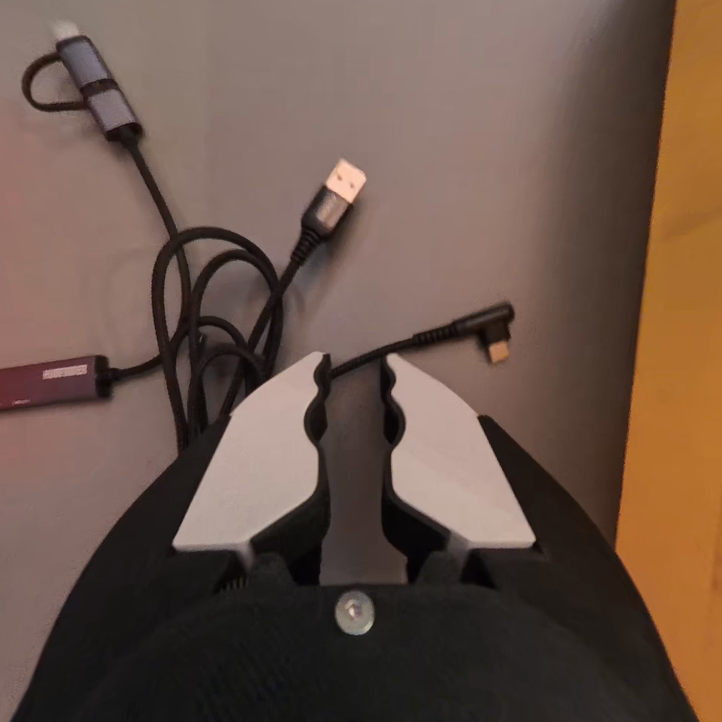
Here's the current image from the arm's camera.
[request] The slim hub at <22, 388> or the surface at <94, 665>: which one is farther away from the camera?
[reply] the slim hub at <22, 388>
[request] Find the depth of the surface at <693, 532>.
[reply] approx. 91 mm
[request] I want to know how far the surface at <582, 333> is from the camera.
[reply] approx. 136 mm
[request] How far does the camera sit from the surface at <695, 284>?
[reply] approx. 101 mm
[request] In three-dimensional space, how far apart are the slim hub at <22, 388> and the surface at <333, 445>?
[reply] approx. 160 mm
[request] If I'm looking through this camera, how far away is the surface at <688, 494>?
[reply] approx. 95 mm
